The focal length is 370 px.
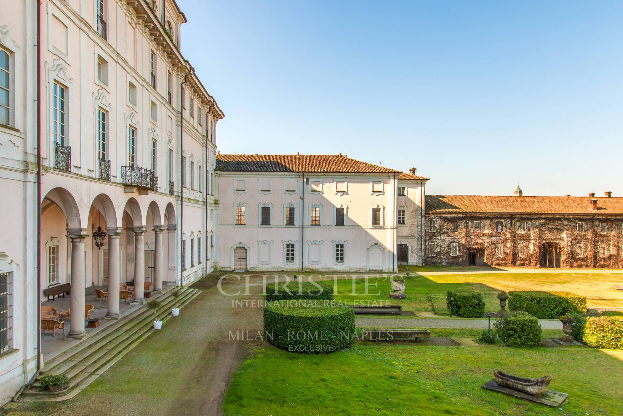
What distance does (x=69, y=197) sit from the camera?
37.6ft

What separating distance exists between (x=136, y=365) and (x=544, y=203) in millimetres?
45406

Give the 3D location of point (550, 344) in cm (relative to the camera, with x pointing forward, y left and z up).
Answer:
(1415, -930, -531)

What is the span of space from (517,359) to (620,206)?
137 ft

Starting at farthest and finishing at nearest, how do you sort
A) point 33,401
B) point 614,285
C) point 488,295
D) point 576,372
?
point 614,285 > point 488,295 > point 576,372 > point 33,401

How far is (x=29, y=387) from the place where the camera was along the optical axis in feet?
30.6

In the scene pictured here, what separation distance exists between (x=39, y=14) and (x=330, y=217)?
87.0 ft

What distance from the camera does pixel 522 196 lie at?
4330cm

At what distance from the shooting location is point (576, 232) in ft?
135

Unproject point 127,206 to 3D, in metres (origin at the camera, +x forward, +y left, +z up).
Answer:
(18.57, 9.31, 0.05)

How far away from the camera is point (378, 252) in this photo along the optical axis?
33.9 m

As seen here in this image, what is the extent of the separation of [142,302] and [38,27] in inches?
482

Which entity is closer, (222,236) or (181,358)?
(181,358)

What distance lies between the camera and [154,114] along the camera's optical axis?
64.2 feet

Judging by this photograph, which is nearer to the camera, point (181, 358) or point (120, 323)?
point (181, 358)

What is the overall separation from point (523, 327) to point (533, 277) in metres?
23.0

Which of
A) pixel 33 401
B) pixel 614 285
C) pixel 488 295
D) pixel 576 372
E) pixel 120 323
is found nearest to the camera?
pixel 33 401

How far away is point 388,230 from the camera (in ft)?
111

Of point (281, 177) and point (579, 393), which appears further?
point (281, 177)

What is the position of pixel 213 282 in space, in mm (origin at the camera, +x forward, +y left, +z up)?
(27499, 7391, -5576)

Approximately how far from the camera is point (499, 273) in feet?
118

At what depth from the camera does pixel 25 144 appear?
366 inches

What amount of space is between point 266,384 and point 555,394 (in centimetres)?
753
